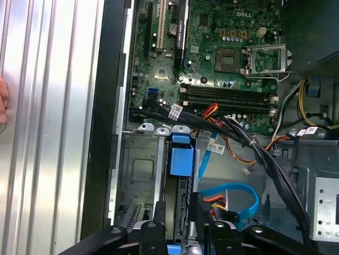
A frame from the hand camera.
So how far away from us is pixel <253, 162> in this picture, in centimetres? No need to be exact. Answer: 34 cm.
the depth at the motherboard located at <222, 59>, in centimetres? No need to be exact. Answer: 35 cm.
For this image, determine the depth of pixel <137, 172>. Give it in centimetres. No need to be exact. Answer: 35 cm.
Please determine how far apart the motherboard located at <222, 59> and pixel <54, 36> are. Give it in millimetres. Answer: 296 mm.
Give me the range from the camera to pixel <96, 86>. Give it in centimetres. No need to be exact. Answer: 19 cm.
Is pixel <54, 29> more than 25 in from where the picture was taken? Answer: Nope.
